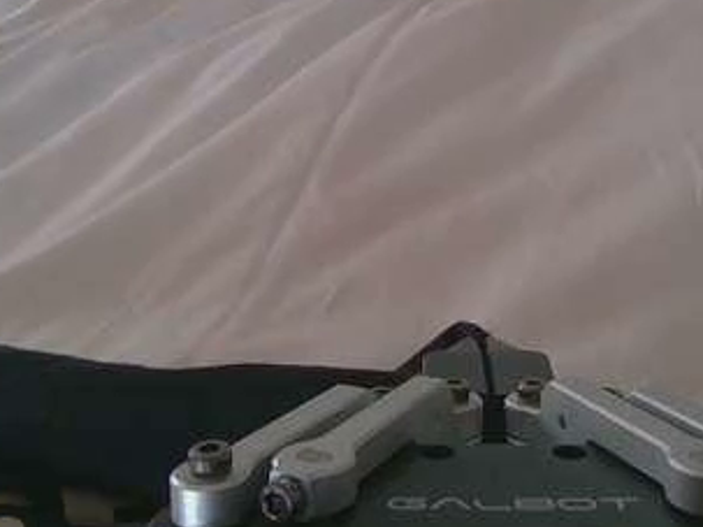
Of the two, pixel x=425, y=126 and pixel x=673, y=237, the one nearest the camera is pixel x=673, y=237.
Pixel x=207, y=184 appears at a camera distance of 0.453 metres.
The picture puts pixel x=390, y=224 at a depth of 0.388 metres.
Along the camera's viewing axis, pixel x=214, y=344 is 0.369 metres out.
